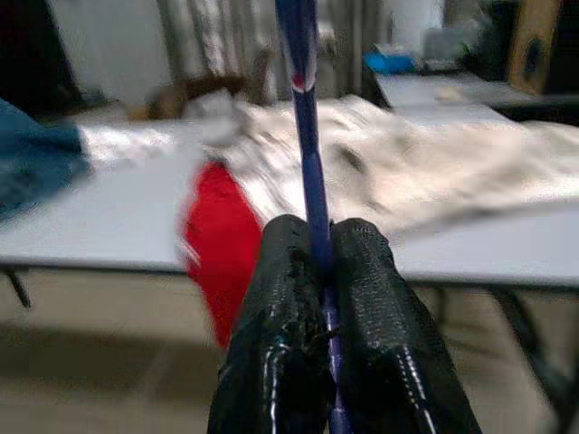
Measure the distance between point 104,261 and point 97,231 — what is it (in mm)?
78

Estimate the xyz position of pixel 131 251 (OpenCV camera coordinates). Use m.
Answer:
(-0.154, 0.036, 0.354)

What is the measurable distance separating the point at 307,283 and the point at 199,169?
53.1 centimetres

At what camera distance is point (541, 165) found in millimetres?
428

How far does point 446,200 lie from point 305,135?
1.056 feet

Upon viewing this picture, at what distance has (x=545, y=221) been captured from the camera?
352 millimetres

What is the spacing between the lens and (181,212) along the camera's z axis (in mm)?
431

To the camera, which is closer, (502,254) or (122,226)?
(502,254)

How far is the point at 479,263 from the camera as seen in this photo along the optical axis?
299 mm

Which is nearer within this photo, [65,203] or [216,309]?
[216,309]

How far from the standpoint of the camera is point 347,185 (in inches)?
15.16

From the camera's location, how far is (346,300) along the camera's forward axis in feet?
0.218

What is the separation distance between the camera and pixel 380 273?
69 mm

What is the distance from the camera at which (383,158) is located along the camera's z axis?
1.329ft

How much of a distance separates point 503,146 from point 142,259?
0.431 metres

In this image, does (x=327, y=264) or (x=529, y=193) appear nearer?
(x=327, y=264)

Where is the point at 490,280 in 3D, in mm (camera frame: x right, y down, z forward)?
(155, 51, 284)

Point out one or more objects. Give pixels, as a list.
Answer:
- hanger [307, 136]
